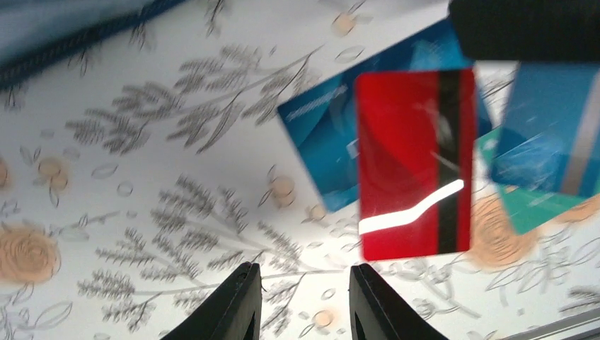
Q: Which way would a fan aimed from the blue VIP card @ (318, 113) at the red credit card @ (415, 105) push the air, left or right as seen by the camera?
A: Right.
Q: Drawing a vertical divider line midway between the red credit card @ (415, 105) and the blue VIP card @ (318, 113), which side of it is the red credit card @ (415, 105) on, left or right?
A: Right.
